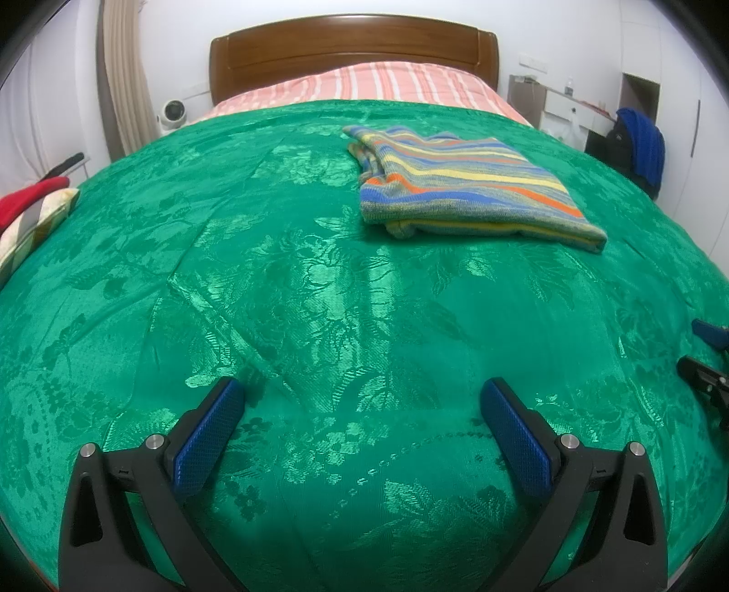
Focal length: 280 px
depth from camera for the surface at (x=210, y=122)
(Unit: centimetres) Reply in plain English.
71.3 cm or so.
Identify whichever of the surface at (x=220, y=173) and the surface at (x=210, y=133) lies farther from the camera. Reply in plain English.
The surface at (x=210, y=133).
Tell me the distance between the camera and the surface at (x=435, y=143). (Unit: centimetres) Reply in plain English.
Roughly 26.9 cm.
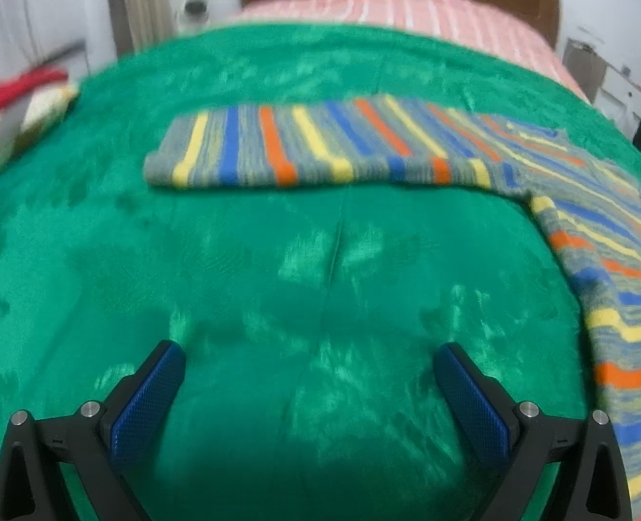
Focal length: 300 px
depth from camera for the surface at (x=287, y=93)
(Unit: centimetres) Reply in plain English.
24.0 cm or so.
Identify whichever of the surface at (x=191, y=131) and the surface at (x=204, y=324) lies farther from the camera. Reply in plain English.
The surface at (x=191, y=131).
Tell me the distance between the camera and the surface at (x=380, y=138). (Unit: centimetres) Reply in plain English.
Roughly 18.4 cm.
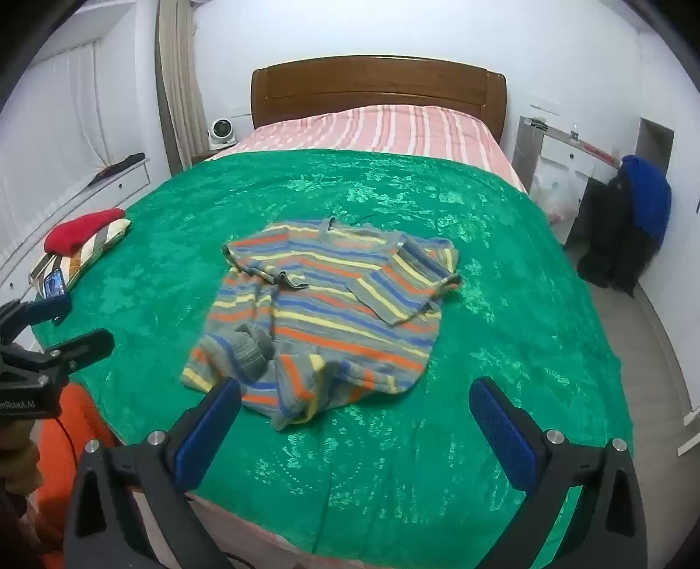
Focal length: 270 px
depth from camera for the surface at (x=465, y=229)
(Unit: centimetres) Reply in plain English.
55.2 cm or so.
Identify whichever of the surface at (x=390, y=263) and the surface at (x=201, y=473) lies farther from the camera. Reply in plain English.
The surface at (x=390, y=263).
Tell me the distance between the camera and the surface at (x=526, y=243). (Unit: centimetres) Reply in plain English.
Roughly 52.5 cm.
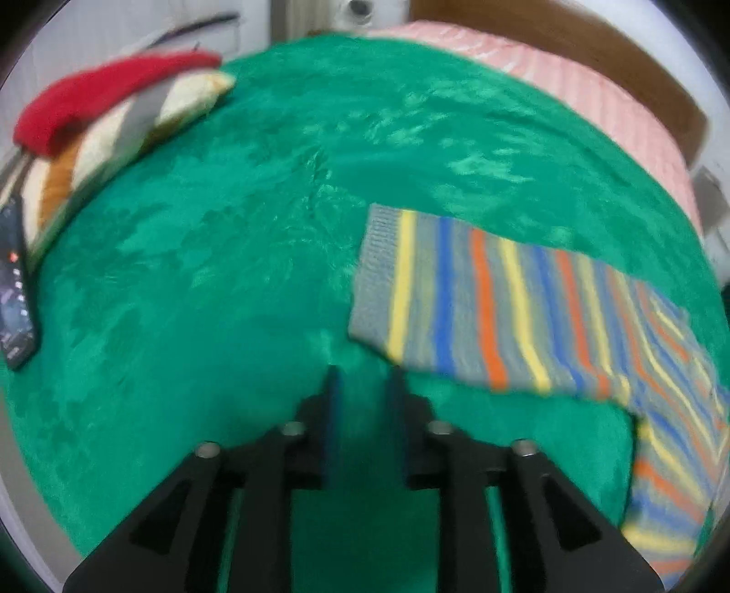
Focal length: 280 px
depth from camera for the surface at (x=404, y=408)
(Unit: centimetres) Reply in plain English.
9.2 cm or so.
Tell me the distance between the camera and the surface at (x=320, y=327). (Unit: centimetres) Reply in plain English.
Roughly 13.8 cm.
